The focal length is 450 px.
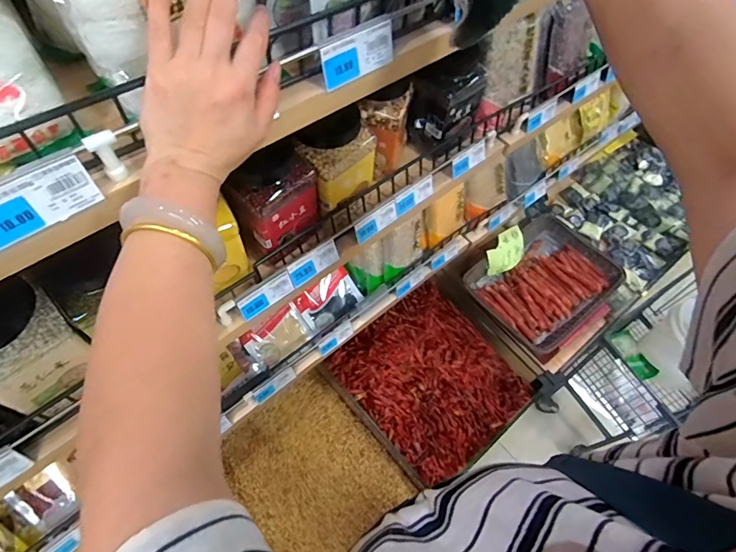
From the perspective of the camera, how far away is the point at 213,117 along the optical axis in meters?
0.322

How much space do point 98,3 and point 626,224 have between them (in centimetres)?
166.8

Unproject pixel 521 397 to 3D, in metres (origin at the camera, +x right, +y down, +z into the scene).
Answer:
(0.396, 0.315, 1.160)

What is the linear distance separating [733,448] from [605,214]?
60.42 inches

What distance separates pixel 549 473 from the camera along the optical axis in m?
0.280

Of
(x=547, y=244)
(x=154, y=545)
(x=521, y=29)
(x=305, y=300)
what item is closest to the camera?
(x=154, y=545)

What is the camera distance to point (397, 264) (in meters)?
0.935

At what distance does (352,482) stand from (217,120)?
3.195ft

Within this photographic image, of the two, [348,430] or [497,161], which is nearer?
[497,161]

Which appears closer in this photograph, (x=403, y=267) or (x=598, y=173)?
(x=403, y=267)

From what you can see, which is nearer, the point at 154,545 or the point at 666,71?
the point at 154,545

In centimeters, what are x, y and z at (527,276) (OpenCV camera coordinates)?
(45.2, 0.1, 127.1)

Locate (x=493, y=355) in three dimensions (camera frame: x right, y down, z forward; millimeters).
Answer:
(339, 217, 1214)

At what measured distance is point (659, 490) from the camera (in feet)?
0.817

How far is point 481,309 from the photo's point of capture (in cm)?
121.6

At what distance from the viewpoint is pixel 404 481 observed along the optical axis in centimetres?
106.7

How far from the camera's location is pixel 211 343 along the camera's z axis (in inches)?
10.95

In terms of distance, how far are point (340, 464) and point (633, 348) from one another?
1144 mm

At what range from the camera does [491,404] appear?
112.9cm

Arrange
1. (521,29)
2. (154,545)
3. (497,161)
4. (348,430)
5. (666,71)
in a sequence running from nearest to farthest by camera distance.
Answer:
1. (154,545)
2. (666,71)
3. (521,29)
4. (497,161)
5. (348,430)

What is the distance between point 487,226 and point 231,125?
858 mm

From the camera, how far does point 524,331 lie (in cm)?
119.2

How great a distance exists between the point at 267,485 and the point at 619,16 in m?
1.097
